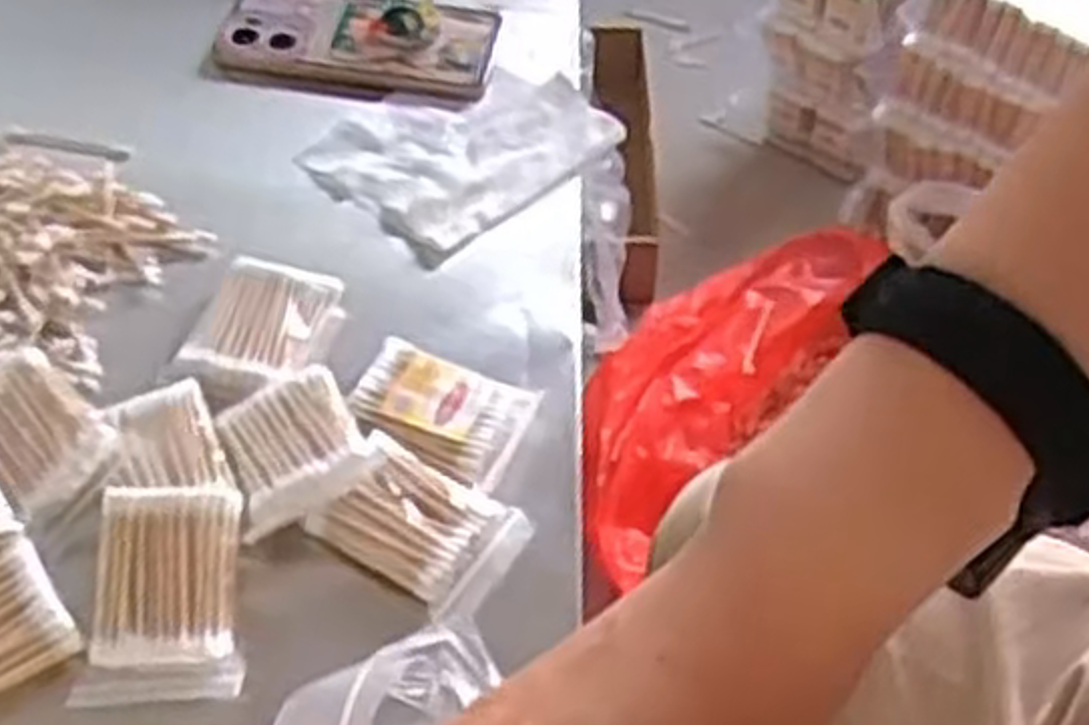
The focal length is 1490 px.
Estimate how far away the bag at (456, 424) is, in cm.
69.5
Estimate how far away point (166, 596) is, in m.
0.608
